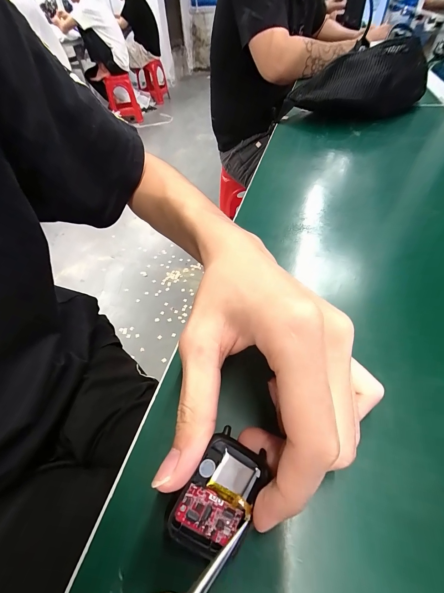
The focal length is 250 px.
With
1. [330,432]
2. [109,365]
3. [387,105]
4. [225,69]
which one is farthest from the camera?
[225,69]

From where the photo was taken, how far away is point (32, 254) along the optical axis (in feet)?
0.727

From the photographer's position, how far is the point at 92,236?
148.7cm

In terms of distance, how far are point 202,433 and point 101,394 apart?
24.5 cm

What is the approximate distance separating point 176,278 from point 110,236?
55.1 cm

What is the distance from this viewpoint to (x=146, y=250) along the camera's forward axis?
57.39 inches

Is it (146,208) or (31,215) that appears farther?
(146,208)

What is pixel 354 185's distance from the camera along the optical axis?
1.704 feet

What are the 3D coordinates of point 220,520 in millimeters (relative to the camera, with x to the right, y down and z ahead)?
(-1, 99, 112)

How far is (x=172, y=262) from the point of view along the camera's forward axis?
1.395m

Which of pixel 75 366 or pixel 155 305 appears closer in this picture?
pixel 75 366

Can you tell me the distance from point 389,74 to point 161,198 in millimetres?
476

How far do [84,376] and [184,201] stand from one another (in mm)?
236

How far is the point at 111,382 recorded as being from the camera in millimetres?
320

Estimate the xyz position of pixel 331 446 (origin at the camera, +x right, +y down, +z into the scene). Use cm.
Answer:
(4.0, 5.5, 9.2)

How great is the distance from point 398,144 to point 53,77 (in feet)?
1.576

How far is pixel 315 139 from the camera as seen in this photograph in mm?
422

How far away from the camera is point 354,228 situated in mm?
637

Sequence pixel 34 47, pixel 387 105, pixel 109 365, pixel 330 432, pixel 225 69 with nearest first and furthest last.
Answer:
pixel 330 432 < pixel 34 47 < pixel 109 365 < pixel 387 105 < pixel 225 69

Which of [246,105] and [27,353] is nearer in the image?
[27,353]

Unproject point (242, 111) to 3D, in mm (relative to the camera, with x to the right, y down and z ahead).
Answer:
(78, -714, 977)

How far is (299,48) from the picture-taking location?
66.8 centimetres

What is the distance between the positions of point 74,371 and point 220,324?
0.252 meters
